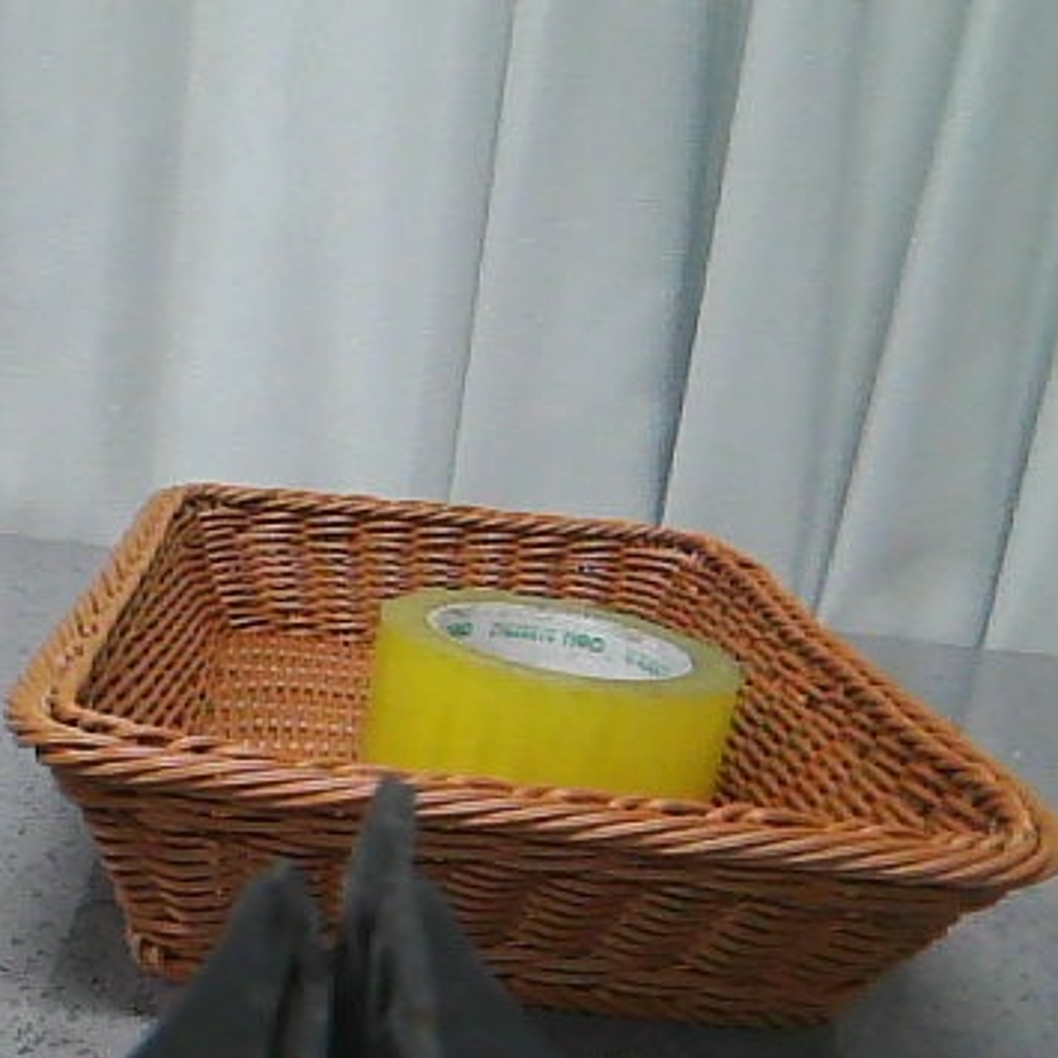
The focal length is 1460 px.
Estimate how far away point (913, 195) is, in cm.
75.0
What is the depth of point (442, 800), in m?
0.30
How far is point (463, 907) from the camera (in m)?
0.33
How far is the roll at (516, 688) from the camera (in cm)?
42.1
